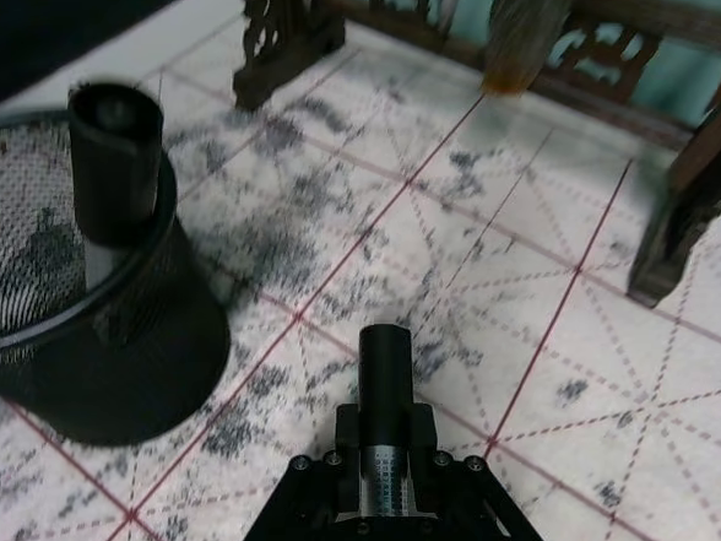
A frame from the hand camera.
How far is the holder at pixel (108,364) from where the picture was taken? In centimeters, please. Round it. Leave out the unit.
15
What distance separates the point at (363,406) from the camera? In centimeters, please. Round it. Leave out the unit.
16
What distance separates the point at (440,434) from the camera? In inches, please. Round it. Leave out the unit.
8
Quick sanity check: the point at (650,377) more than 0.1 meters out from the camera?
yes
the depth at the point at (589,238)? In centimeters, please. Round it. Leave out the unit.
25
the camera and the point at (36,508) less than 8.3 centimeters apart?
no
